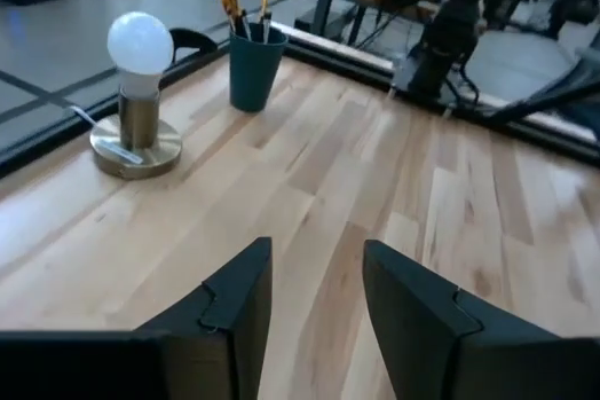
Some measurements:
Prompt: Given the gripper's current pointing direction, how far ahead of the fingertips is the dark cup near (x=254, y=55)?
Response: That'd be 0.422 meters.

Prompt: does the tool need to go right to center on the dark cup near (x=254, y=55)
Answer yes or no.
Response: No.

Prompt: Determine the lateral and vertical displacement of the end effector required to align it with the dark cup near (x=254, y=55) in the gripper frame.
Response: The gripper should go 0.050 meters to the left and 0.065 meters up.

